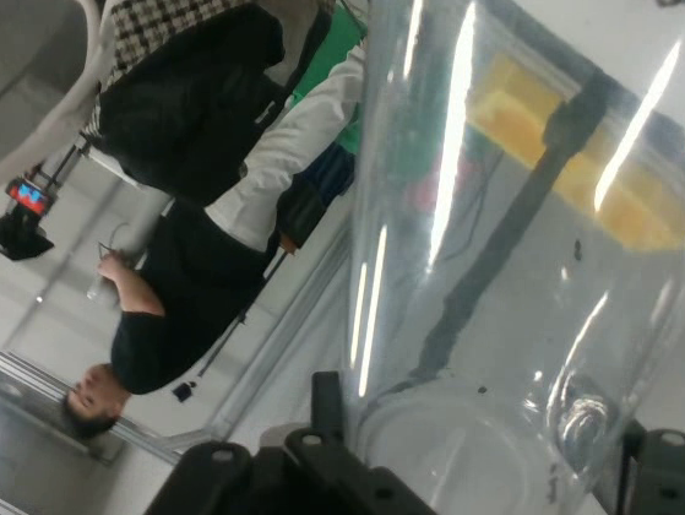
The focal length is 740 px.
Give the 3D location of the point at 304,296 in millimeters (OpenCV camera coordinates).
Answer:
(-197, 201, 3827)

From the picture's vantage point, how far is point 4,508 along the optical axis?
229.4 cm

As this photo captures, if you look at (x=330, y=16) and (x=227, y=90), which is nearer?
(x=227, y=90)

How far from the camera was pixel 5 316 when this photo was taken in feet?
12.456

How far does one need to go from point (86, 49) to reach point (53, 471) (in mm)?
3326

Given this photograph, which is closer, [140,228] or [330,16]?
[330,16]

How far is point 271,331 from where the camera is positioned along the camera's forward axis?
3.942 m

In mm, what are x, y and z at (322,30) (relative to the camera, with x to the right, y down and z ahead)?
(-36, -412, 1355)

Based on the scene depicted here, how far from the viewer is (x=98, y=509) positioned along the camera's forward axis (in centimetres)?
399.6

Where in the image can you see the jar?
(512, 221)

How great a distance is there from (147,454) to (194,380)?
1.572 ft

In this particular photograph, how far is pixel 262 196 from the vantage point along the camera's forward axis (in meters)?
2.222

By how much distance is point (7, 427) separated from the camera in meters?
3.900

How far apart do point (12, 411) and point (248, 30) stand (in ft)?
11.148

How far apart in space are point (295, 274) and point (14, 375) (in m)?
1.533

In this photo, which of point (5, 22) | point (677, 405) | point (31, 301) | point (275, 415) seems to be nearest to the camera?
point (677, 405)

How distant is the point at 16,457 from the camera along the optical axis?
154.46 inches

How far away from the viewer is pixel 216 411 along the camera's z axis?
12.916 ft
